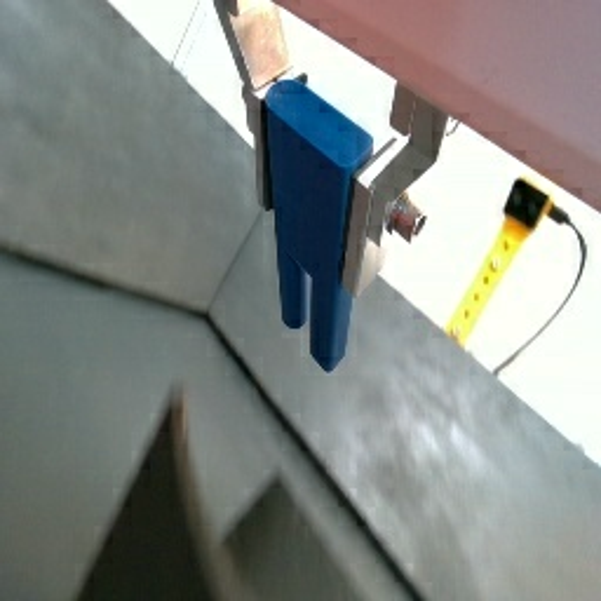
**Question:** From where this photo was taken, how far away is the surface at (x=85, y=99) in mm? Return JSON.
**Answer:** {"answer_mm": 314}

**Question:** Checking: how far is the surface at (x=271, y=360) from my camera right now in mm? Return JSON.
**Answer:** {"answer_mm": 385}

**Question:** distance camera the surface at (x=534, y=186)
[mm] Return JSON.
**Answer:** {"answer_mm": 417}

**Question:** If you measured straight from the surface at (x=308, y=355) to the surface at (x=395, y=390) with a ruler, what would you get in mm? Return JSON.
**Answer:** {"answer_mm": 92}

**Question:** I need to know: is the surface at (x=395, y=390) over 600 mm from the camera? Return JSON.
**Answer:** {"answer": false}

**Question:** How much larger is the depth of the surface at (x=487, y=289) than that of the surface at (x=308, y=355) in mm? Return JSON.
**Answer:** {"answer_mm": 65}

